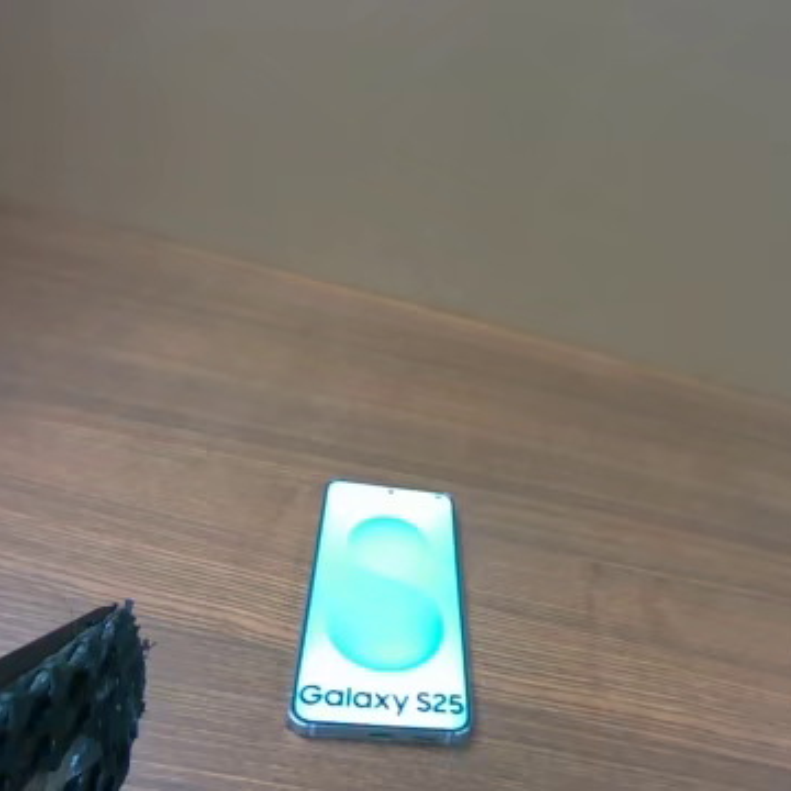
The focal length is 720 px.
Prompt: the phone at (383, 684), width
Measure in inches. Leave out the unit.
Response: 2.7

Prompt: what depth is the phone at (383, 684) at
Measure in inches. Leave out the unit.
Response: 11.0

